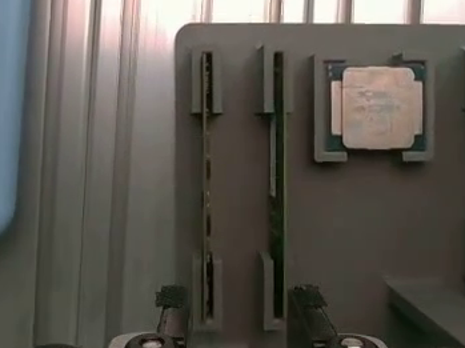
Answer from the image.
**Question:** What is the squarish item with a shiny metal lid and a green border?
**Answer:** A computer processor

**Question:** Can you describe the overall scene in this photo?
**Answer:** A dark grey holder stands in front of a ribbed metallic-looking surface, with computer parts seated in its slots and brackets. Two thin boards are held upright side by side, and a chip with a metal lid sits to their right. The tips of a dark gripper reach in from the bottom edge.

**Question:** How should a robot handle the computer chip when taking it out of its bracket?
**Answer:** Grip it gently by its edges and avoid touching the contacts.

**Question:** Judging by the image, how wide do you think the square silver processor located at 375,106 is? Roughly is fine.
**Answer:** 48 millimeters

